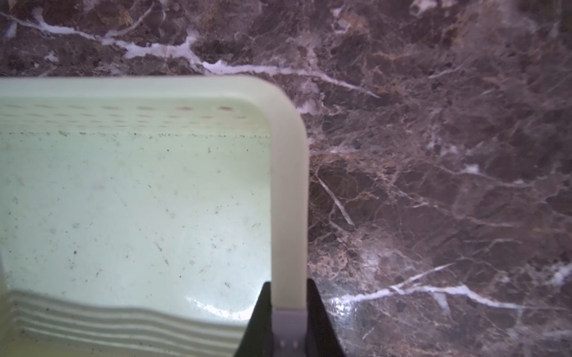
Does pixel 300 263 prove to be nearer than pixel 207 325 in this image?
Yes

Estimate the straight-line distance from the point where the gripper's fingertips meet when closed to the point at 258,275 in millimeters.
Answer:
69

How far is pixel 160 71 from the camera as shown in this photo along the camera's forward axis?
0.16m

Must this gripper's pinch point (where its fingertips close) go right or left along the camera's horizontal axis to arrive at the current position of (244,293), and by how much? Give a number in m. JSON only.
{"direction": "left", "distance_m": 0.032}

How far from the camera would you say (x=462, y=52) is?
0.441ft

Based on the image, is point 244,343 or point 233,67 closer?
point 244,343

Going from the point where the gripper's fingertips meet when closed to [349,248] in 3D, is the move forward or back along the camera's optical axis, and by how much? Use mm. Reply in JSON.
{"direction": "forward", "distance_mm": 61}

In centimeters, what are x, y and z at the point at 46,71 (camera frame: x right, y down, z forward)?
(-19.8, -8.4, 16.7)

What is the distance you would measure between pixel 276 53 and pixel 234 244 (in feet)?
0.45

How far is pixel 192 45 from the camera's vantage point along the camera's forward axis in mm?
152

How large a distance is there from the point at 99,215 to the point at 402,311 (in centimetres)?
25.4

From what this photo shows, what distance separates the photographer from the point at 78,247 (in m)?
0.17

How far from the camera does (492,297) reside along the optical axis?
0.490 ft

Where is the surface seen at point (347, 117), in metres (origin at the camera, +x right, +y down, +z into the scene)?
(0.046, -0.041, 0.146)

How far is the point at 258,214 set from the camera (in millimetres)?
151

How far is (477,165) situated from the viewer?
0.462 feet

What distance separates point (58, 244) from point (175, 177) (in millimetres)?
124

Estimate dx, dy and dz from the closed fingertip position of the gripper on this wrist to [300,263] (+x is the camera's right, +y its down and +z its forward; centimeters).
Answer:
(0.5, -2.4, -2.8)

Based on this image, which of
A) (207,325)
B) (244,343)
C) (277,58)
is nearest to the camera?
(244,343)

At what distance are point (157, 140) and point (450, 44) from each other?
8.54 inches

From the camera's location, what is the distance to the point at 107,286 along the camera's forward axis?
0.17 meters

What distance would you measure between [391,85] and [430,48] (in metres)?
0.03

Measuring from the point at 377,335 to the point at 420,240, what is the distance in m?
0.08

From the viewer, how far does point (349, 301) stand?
6.32 inches

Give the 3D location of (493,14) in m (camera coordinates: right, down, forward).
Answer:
(0.137, -0.100, 0.131)

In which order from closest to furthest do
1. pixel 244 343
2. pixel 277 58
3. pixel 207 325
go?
1. pixel 244 343
2. pixel 277 58
3. pixel 207 325

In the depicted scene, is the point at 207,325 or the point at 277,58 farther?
the point at 207,325
